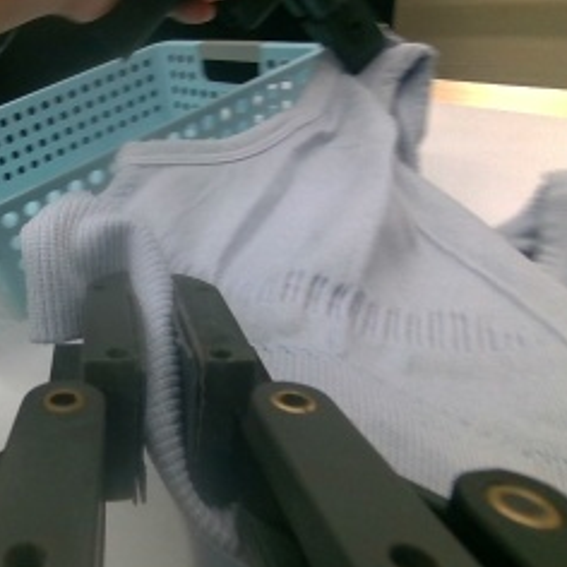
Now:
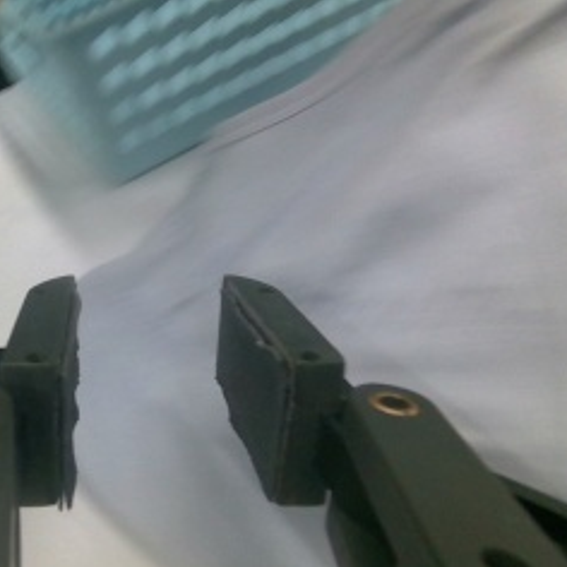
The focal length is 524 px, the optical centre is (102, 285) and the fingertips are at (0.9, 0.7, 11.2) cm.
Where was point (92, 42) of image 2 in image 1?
[2, 216]
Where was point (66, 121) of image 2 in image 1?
out of view
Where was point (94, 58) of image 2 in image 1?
[6, 225]
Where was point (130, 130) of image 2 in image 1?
[32, 277]
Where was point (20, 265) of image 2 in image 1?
out of view
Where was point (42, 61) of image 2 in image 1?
out of view
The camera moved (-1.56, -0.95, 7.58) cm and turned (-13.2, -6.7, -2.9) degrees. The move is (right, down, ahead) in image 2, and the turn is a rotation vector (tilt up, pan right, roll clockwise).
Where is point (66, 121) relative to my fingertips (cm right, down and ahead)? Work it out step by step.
Match in image 1: out of view, so can't triangulate
Depth by eye: about 28.3 cm
Right of the camera = (x - centre x) * depth / focal length = (66 - 102) * 28.3 / 524 = -1.9 cm
Down from the camera = (y - centre y) * depth / focal length = (121 - 285) * 28.3 / 524 = -8.9 cm
From the fingertips = (right, down, depth) - fingertips = (-1.9, -8.9, 28.3) - (0.9, 0.7, 11.2) = (-2.8, -9.6, 17.1) cm
Between the fingers? no
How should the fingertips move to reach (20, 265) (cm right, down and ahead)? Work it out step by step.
Match in image 1: out of view, so can't triangulate
Depth by eye: about 24.7 cm
Right of the camera = (x - centre x) * depth / focal length = (20 - 102) * 24.7 / 524 = -3.9 cm
Down from the camera = (y - centre y) * depth / focal length = (265 - 285) * 24.7 / 524 = -0.9 cm
From the fingertips = (right, down, depth) - fingertips = (-3.9, -0.9, 24.7) - (0.9, 0.7, 11.2) = (-4.8, -1.6, 13.5) cm
Between the fingers? no
